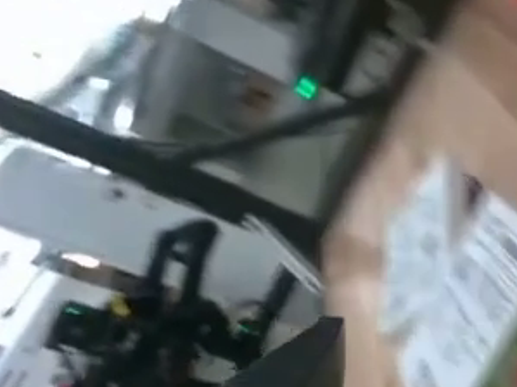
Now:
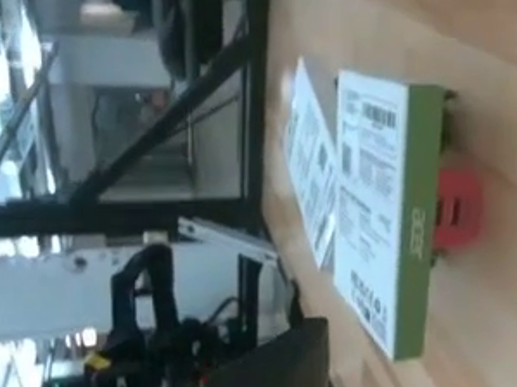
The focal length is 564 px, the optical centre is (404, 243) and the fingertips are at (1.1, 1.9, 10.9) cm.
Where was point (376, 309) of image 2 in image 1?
out of view
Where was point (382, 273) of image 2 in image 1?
[458, 382]
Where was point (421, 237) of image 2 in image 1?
[508, 370]
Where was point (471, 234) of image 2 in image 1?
out of view
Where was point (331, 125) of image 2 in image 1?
[455, 225]
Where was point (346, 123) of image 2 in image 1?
[479, 239]
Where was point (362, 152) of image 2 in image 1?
[486, 275]
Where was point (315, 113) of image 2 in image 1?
[439, 204]
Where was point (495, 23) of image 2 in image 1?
out of view
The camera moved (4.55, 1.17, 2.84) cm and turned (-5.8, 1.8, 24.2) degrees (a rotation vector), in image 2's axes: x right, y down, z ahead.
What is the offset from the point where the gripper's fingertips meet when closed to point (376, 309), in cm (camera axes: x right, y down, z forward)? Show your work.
Same point in image 1: out of view, so can't triangulate
Depth: about 25.0 cm
Right of the camera = (x - centre x) * depth / focal length = (376 - 404) * 25.0 / 564 = -1.2 cm
Down from the camera = (y - centre y) * depth / focal length = (309 - 243) * 25.0 / 564 = 2.9 cm
From the fingertips = (right, down, depth) - fingertips = (-1.2, 2.9, 25.0) - (1.1, 1.9, 10.9) = (-2.3, 1.0, 14.1) cm
If I closed now, would that point be between the fingertips? no
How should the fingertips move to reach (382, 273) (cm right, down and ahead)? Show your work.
Same point in image 1: (458, 382)
Lens distortion: small
Without the rotation = (458, 382) rotated by (5.8, -1.8, -24.2) degrees = (479, 294)
Parallax in x = 479 - 382 = 97 px
Pixels from centre = 479 - 404 = 75 px
Depth = (focal length * move right - pixels from centre * move ahead) / parallax = (564 * 4.55 - 75 * 2.84) / 97 = (2566.2 - 213) / 97 = 2353.2 / 97 = 24.3 cm
Right of the camera = (x - centre x) * depth / focal length = (382 - 404) * 24.3 / 564 = -0.9 cm
Down from the camera = (y - centre y) * depth / focal length = (273 - 243) * 24.3 / 564 = 1.3 cm
From the fingertips = (right, down, depth) - fingertips = (-0.9, 1.3, 24.3) - (1.1, 1.9, 10.9) = (-2.0, -0.6, 13.4) cm
If I closed now, would that point be between the fingertips? no
